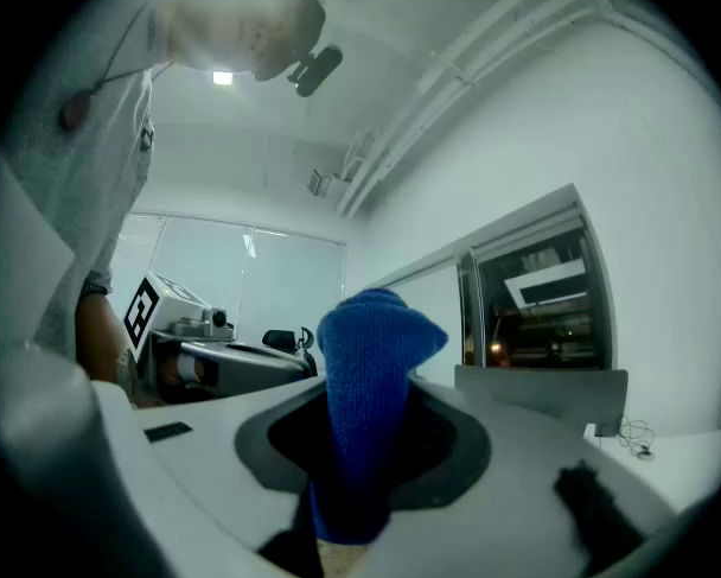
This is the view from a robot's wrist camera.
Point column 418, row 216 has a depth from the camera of 146 centimetres.
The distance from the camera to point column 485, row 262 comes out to 108 centimetres.
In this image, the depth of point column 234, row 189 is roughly 190 centimetres.
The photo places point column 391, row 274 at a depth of 179 centimetres.
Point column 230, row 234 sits 183 centimetres from the camera.
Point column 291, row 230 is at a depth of 211 centimetres.
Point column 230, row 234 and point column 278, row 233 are 58 centimetres apart.
